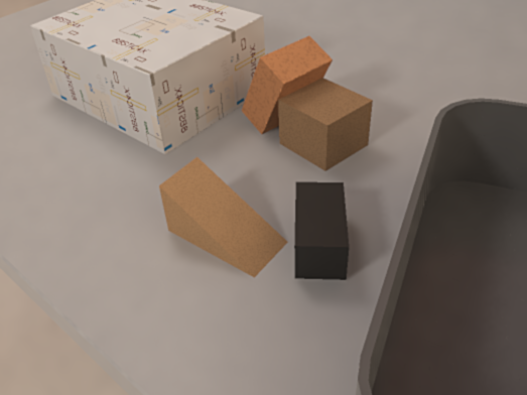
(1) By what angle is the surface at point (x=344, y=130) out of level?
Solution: Around 90 deg.
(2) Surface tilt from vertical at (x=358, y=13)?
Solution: Around 90 deg.
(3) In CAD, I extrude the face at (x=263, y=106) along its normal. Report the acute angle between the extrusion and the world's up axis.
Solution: Around 90 deg.
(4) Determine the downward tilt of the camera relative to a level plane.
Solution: Around 41 deg.
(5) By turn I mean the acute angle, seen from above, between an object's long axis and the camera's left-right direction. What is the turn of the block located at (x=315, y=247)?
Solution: Around 86 deg.
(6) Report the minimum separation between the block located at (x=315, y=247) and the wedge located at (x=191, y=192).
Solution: Around 5 mm.
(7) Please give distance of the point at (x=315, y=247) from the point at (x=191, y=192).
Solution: Around 105 mm.
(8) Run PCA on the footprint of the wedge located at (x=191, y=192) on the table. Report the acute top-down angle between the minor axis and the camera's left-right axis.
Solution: Around 52 deg.
